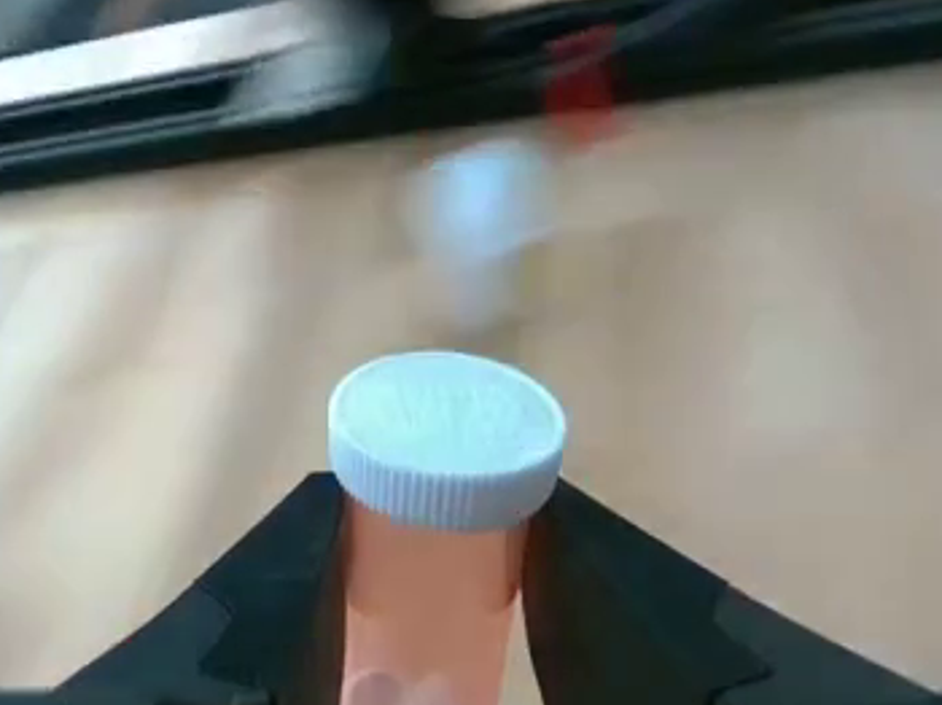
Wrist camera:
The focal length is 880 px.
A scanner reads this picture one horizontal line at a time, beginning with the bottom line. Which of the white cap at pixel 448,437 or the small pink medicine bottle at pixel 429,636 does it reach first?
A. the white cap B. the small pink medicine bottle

B.

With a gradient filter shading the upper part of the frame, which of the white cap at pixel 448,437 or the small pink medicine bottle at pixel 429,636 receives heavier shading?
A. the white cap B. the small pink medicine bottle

A.

